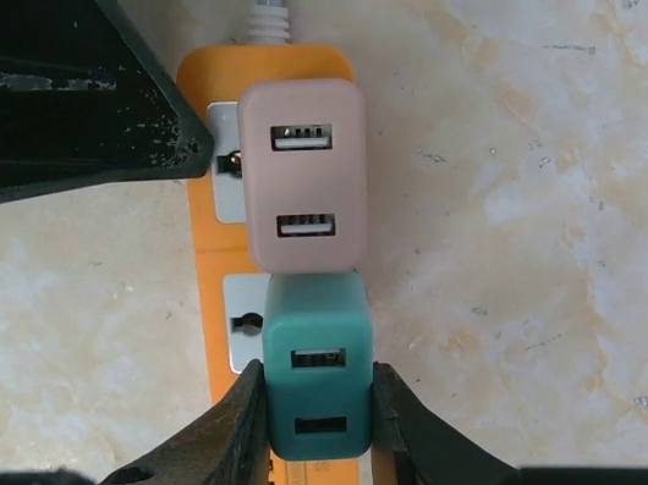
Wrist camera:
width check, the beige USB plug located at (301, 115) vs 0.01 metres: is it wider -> Yes
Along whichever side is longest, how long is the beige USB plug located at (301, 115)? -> 0.038 metres
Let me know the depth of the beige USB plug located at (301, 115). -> 0.103 metres
